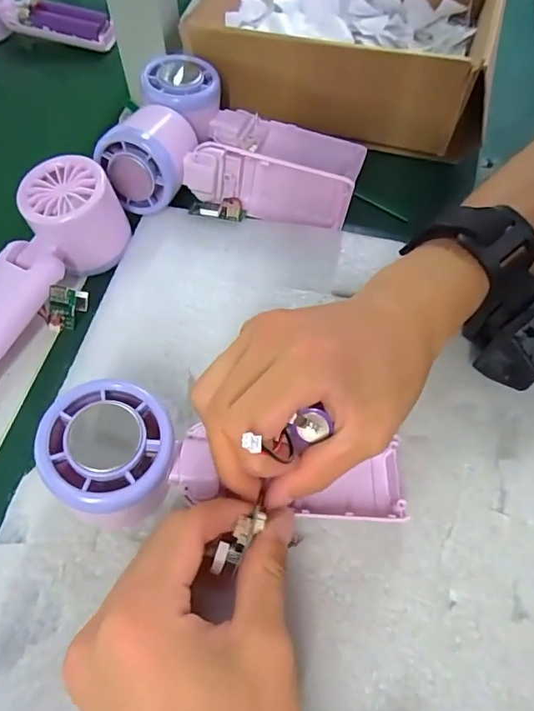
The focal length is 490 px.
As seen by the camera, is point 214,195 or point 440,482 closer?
point 440,482

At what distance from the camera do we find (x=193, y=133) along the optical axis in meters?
0.333

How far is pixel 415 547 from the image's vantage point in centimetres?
23.3

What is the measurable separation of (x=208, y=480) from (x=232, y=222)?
0.181 meters

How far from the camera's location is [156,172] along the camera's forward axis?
307mm

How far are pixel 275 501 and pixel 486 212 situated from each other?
179 millimetres

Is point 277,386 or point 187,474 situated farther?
point 187,474

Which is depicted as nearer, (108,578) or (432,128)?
(108,578)

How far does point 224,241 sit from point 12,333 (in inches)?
5.64

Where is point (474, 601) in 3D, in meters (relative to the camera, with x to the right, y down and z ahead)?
(0.091, 0.109, 0.222)

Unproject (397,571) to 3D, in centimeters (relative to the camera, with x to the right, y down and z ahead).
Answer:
(5.9, 9.9, 22.8)

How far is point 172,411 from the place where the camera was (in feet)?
0.871

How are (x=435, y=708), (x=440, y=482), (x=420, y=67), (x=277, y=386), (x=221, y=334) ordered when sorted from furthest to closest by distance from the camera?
1. (x=420, y=67)
2. (x=221, y=334)
3. (x=440, y=482)
4. (x=435, y=708)
5. (x=277, y=386)

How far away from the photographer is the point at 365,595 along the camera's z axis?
0.224m

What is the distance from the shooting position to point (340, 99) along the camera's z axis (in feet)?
1.162

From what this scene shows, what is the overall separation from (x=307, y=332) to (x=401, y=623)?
0.135 metres

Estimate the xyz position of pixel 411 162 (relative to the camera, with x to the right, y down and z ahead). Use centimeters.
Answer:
(10.9, -14.7, 37.8)

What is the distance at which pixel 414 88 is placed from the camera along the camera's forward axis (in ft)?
1.093

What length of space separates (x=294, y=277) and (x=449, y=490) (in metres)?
0.151

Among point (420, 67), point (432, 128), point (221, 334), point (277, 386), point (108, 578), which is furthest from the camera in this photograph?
point (432, 128)

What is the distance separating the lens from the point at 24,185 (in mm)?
283

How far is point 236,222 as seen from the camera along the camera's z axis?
0.327 m

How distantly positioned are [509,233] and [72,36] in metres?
0.431
